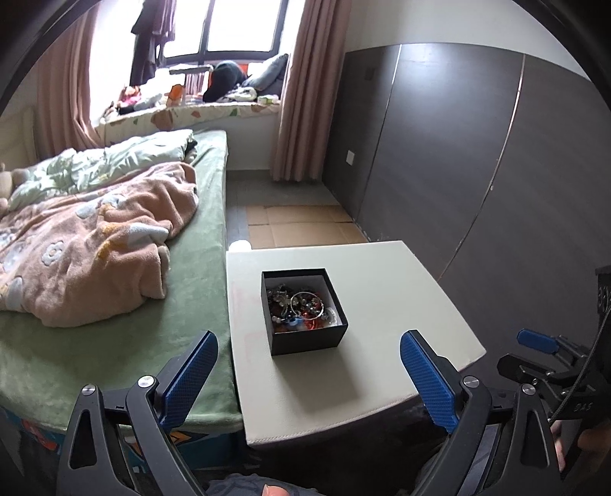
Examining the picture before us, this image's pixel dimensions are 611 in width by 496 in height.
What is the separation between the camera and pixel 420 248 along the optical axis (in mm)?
969

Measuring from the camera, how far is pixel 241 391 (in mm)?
265

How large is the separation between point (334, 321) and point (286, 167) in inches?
63.03

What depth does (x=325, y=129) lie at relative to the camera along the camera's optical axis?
5.207 ft

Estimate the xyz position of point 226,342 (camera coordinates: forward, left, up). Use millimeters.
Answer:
(319, 118, -113)

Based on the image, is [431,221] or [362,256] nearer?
[362,256]

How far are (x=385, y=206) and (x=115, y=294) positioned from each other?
121.2 cm

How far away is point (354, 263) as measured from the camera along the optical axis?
497mm

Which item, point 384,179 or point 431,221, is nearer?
point 431,221

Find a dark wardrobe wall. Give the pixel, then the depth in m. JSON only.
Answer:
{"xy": [477, 152], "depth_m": 0.597}

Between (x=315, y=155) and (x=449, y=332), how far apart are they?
1.688 meters

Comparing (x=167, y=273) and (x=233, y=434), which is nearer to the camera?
(x=233, y=434)

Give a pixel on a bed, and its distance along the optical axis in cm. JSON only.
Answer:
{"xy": [197, 292], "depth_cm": 37.6}

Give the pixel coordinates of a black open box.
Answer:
(305, 327)

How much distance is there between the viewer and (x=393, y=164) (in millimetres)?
1065

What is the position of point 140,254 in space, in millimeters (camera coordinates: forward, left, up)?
(313, 271, 17)

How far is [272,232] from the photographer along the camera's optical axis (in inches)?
51.96

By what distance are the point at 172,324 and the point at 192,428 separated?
6.57 inches

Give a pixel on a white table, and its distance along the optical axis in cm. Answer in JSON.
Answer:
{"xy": [382, 290], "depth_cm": 44.7}

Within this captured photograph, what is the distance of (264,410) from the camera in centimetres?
25.0

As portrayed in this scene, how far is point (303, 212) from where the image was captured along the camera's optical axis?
1.535 meters
